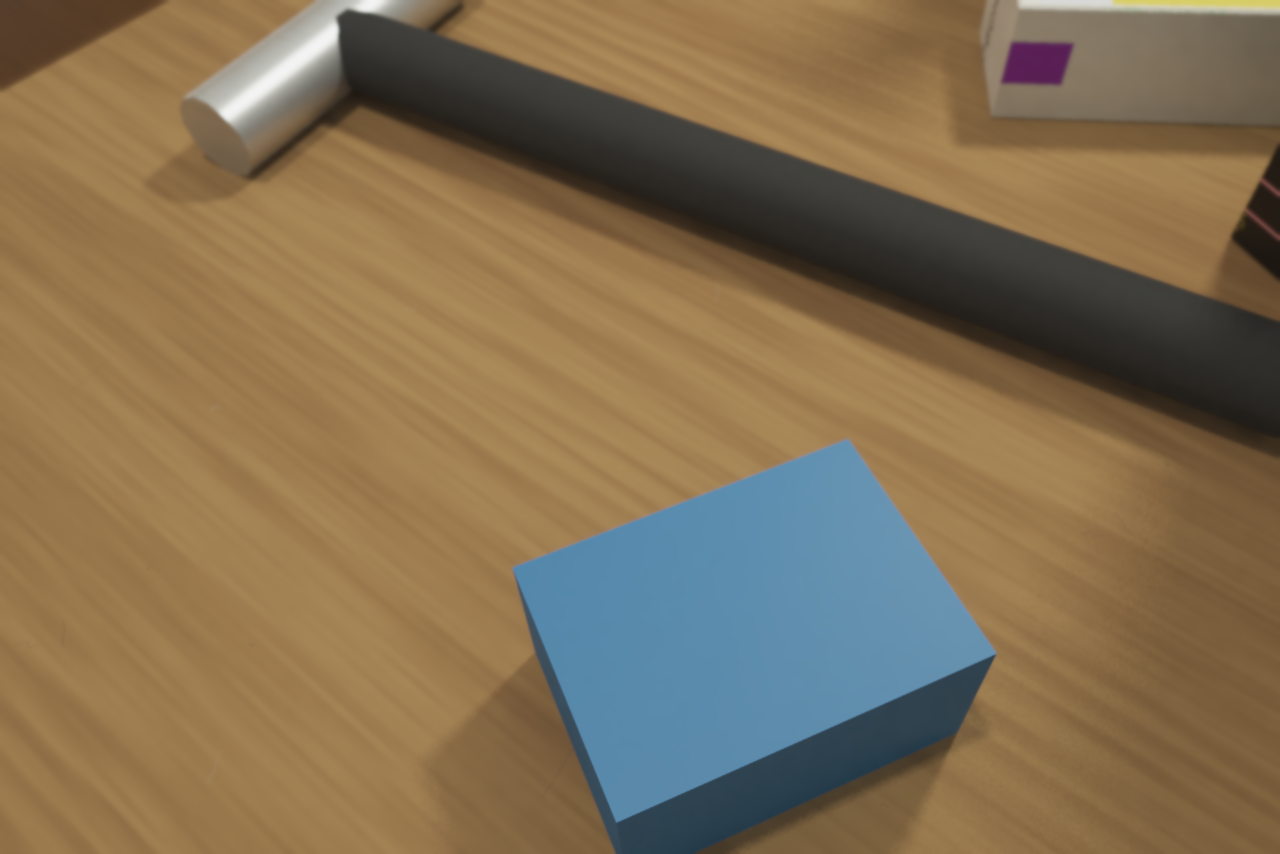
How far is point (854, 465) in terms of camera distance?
0.695 ft

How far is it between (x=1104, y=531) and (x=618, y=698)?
4.86 inches

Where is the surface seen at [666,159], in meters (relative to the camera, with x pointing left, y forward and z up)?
(-0.007, 0.292, 0.072)

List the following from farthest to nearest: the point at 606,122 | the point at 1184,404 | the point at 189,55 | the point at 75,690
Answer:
1. the point at 189,55
2. the point at 606,122
3. the point at 1184,404
4. the point at 75,690

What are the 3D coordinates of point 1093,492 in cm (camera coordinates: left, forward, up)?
(-10.4, 24.7, -1.5)

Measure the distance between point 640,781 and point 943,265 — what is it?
15.1cm

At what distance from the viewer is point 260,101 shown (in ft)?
1.038

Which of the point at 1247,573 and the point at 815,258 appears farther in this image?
the point at 815,258

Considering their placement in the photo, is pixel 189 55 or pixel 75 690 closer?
pixel 75 690

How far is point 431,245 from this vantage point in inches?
12.10

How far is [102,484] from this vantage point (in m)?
0.261

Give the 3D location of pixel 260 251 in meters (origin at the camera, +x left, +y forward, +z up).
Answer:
(0.108, 0.309, 0.050)

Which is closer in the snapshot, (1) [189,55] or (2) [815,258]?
(2) [815,258]

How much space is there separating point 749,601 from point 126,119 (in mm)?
276

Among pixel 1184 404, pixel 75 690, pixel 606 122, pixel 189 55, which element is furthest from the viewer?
pixel 189 55

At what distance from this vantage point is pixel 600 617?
0.194m

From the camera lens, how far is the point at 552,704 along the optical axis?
0.222 meters

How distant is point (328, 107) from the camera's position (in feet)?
1.122

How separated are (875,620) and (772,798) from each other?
0.038 meters

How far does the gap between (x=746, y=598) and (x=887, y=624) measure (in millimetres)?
25

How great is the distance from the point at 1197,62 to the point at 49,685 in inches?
13.22

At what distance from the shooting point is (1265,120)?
1.055ft

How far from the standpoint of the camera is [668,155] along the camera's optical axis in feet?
0.957
